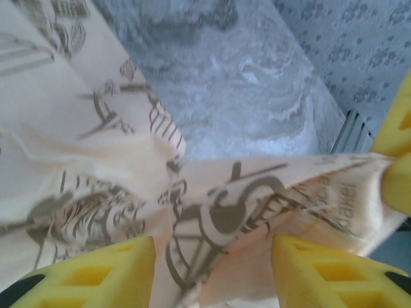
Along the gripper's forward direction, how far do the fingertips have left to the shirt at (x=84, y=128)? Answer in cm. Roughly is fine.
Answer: about 12 cm
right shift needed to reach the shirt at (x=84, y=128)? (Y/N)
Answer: N
